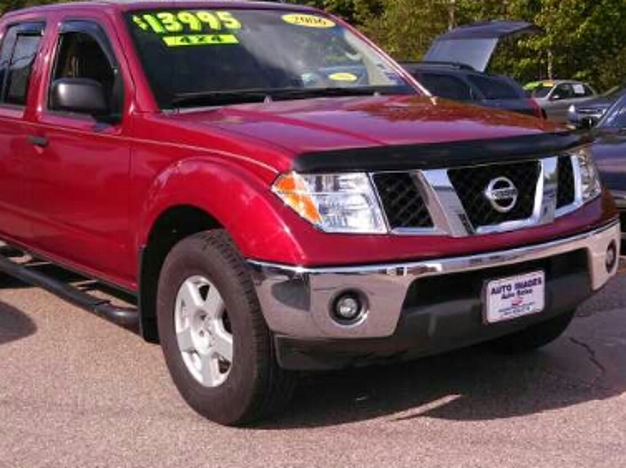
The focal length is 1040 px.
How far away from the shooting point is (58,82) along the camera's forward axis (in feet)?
16.3

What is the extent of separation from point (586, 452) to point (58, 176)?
303 cm

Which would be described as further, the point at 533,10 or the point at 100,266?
the point at 533,10

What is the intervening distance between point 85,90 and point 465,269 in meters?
2.02

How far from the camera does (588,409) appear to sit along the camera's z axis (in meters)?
4.73

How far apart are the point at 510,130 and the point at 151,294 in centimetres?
181

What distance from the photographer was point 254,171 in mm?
4179

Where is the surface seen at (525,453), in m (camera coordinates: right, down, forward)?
(0.85, 0.88, 4.18)

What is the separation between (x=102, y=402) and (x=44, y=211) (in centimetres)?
139

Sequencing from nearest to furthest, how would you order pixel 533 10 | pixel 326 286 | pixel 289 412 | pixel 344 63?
pixel 326 286 → pixel 289 412 → pixel 344 63 → pixel 533 10

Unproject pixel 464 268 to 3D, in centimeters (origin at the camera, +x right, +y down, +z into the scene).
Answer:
(59, 13, 412)

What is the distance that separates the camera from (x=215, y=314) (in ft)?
14.6

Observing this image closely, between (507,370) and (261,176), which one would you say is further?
(507,370)

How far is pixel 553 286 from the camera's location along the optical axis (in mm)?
4541

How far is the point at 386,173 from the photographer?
4.11m

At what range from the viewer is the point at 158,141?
4.74m

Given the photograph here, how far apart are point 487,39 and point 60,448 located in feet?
42.2

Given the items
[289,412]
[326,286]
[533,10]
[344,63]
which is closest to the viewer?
[326,286]

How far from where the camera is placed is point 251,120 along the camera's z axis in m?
4.60

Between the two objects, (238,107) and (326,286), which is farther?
(238,107)

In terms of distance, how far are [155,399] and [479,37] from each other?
12257mm

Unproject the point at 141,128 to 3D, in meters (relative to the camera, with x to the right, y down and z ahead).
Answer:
(-0.81, -0.50, 4.87)

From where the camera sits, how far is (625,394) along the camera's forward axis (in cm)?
496
